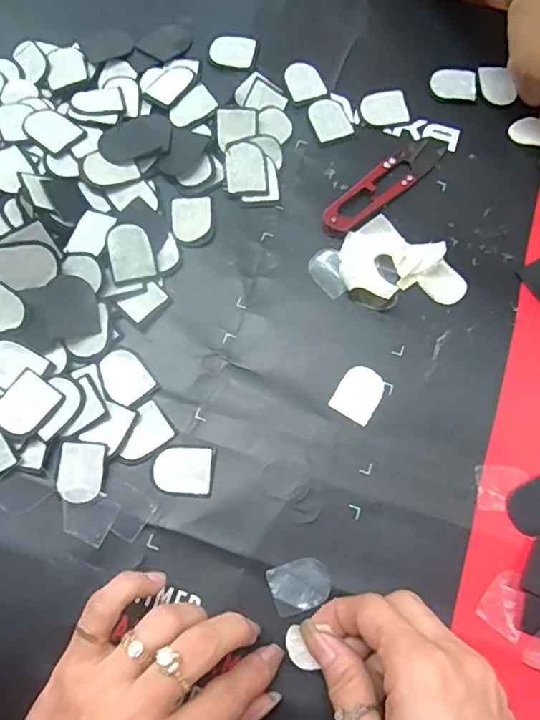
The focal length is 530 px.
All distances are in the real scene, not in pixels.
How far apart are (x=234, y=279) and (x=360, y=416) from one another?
10.9 centimetres

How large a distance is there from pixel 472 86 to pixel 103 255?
272 mm

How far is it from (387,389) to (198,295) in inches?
4.84

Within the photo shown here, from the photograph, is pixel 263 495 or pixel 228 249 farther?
pixel 228 249

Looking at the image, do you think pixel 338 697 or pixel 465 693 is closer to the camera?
pixel 465 693

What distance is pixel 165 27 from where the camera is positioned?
370 millimetres

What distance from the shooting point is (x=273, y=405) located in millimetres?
301

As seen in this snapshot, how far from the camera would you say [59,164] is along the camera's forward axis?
31.9 centimetres

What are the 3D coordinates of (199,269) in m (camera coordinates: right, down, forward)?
(-0.042, -0.054, 0.320)

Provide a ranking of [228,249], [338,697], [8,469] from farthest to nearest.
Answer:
[228,249] → [8,469] → [338,697]

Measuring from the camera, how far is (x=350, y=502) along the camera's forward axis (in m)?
0.29

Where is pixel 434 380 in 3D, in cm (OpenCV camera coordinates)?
(9.4, 1.2, 30.6)

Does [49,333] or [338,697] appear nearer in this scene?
[338,697]

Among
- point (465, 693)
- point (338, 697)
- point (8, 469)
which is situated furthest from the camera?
point (8, 469)

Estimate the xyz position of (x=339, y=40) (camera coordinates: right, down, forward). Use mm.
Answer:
(48, -223, 373)

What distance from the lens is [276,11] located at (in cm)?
37.7

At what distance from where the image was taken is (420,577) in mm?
276

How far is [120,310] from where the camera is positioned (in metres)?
0.31

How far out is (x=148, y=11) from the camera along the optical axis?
37.1 centimetres

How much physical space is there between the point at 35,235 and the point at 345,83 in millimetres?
229

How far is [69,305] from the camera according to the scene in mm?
295

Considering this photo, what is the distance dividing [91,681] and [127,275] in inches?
7.90

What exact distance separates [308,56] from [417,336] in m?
0.21
